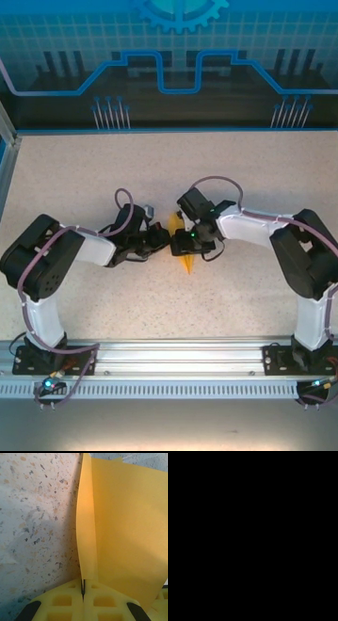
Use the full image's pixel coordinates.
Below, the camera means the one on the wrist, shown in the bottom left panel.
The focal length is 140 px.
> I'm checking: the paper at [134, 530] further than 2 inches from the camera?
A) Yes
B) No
A) Yes
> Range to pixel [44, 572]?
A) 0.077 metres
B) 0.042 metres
A) 0.077 metres
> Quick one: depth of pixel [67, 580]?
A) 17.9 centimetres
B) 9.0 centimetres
B) 9.0 centimetres
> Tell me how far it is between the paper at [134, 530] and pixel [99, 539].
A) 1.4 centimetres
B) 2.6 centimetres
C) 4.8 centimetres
B) 2.6 centimetres
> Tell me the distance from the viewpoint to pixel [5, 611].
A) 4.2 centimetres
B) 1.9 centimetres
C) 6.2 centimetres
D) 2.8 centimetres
C) 6.2 centimetres
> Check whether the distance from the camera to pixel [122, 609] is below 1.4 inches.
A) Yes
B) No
B) No
